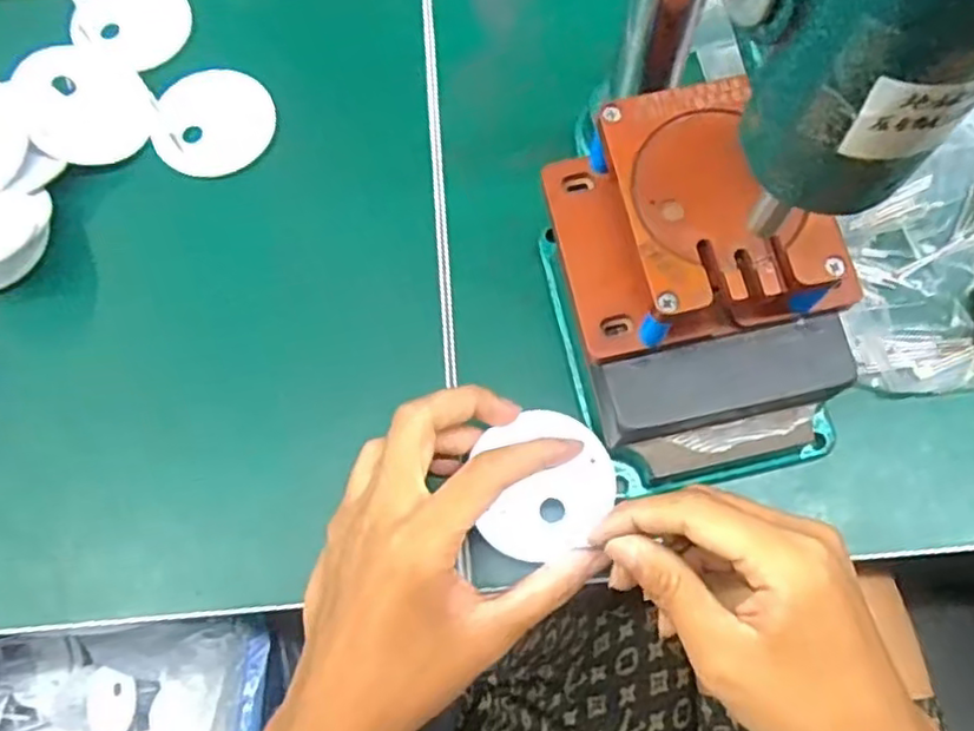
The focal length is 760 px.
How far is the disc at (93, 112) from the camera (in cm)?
38.9
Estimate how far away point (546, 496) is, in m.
0.32
